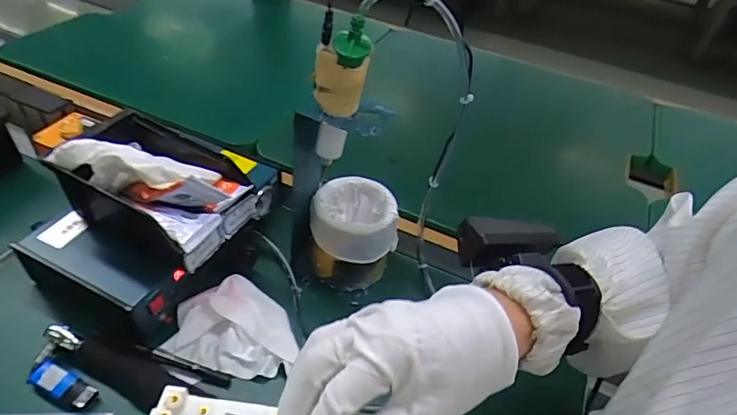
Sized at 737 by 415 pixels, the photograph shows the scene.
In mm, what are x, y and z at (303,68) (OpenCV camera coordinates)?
(-157, -337, 1170)

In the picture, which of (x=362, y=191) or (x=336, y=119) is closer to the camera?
(x=336, y=119)

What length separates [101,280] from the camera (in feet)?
1.479

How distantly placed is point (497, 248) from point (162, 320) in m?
0.333

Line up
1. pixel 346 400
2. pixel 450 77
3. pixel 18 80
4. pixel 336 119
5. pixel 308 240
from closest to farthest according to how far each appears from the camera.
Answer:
pixel 346 400 → pixel 336 119 → pixel 308 240 → pixel 18 80 → pixel 450 77

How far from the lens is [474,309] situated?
271 millimetres

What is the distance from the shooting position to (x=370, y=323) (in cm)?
26.1

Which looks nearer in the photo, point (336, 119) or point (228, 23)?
point (336, 119)

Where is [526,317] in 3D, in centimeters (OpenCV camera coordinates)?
(8.9, 6.2, 27.2)

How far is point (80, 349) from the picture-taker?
0.446 metres

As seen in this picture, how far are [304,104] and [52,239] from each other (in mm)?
901

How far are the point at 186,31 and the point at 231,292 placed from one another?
2.729 feet

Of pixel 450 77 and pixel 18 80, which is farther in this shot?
pixel 450 77

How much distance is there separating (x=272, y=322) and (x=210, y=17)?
0.817 m

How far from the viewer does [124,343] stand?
0.452m

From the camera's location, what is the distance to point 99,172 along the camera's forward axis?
0.451 metres

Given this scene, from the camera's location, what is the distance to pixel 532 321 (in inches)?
10.65

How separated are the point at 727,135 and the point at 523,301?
667 millimetres

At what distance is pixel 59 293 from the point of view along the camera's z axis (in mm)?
494

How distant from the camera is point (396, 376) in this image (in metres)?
0.240

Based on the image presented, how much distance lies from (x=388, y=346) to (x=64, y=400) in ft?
1.131

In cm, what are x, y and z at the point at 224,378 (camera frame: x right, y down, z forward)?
(-13.4, 15.9, 45.2)

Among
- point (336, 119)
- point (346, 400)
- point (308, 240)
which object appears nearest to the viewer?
point (346, 400)
